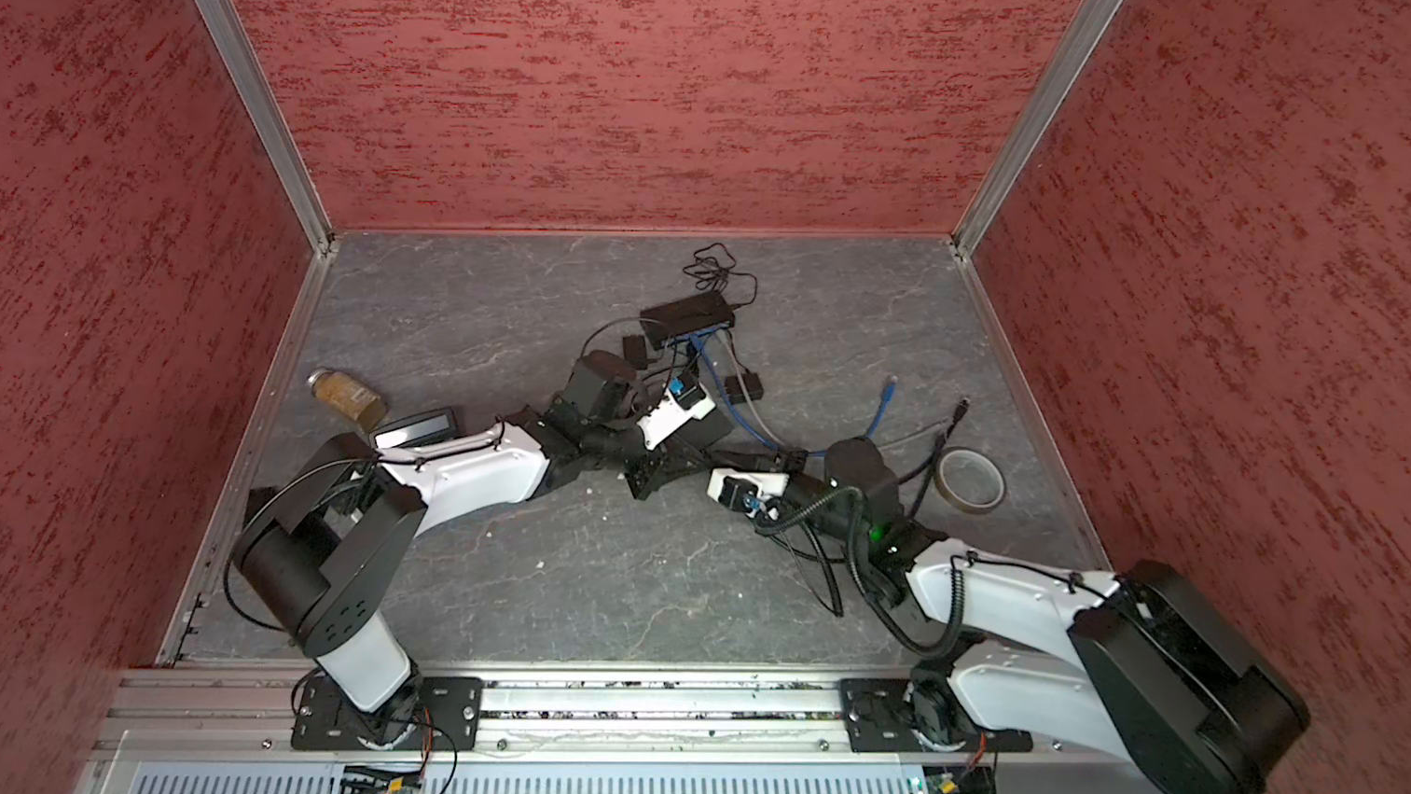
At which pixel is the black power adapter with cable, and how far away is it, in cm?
(712, 265), 119.2 cm
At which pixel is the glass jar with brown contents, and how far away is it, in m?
(356, 403), 0.955 m
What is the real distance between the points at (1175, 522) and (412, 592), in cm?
93.2
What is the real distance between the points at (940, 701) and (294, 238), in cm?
115.3
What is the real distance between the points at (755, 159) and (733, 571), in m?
0.655
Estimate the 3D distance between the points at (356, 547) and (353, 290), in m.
0.779
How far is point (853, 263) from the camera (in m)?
1.215
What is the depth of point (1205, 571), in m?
0.771
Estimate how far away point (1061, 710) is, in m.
0.536
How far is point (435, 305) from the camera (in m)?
1.133
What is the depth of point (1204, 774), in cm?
40.7
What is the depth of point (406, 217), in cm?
124.6
